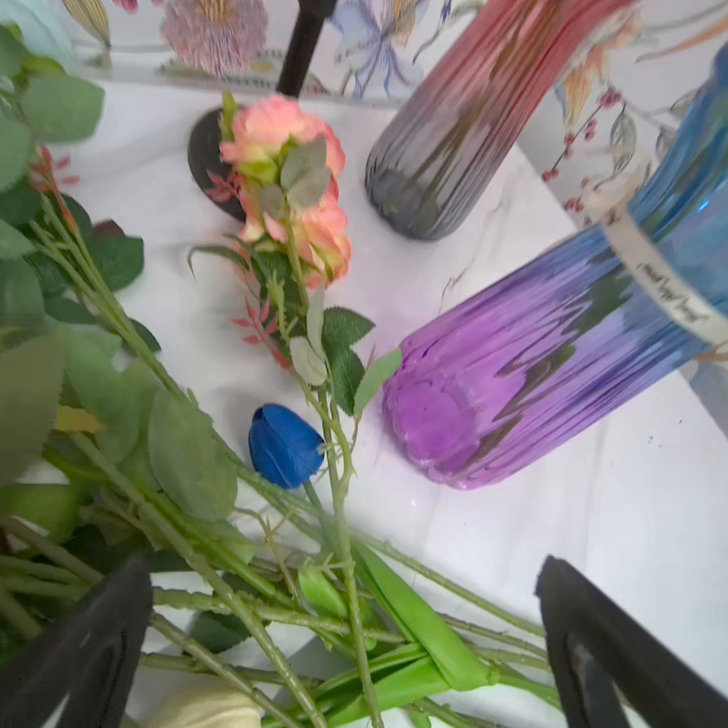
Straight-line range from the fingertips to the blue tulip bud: 4 in.
